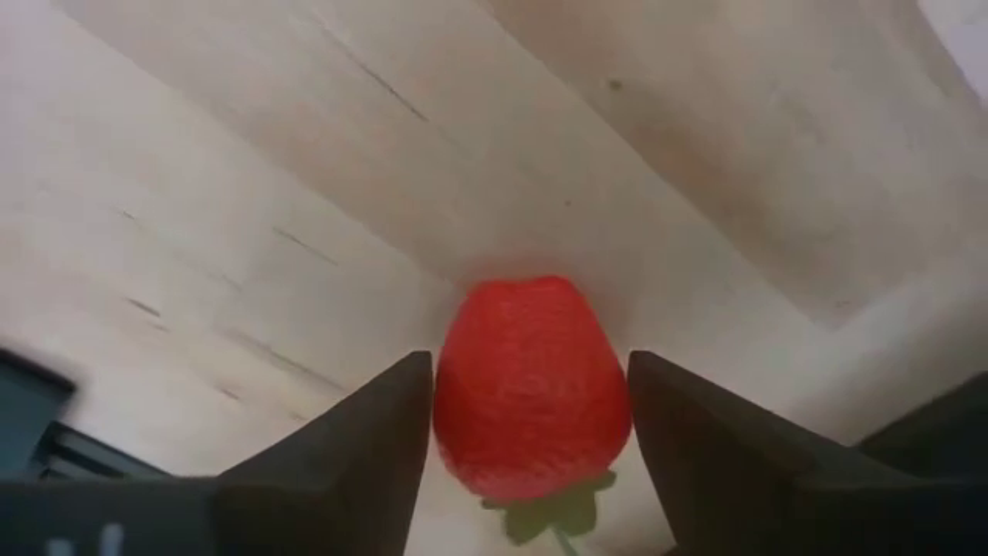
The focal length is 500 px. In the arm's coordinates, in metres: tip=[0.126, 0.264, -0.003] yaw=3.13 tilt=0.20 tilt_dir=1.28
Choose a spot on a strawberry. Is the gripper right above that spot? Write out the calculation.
Strawberry: pixel (533, 410)
Spot straight below the gripper: (537, 366)
Error right in the image ≈ -0.001 m
Error up in the image ≈ 0.005 m (measured in the arm's xy plane; from this camera angle, the point appears below the landing spot)
Image right, in the arm's axes = (cos(yaw), sin(yaw)) = (cos(3.13), sin(3.13)) = (-1.000, 0.012)
Image up, in the arm's axes = (-sin(yaw), cos(yaw)) = (-0.012, -1.000)
Move = error right × image right + error up × image up = -0.001 × (-1.000, 0.012) + 0.005 × (-0.012, -1.000) = (0.001, -0.005) m
New position = tip + move = (0.126, 0.264) + (0.001, -0.005) = (0.127, 0.259) m
Distance to move = √(0.001² + (-0.005)²) = 0.005 m
Lined up (within 0.02 m)? 0.005 < 0.02, so yes
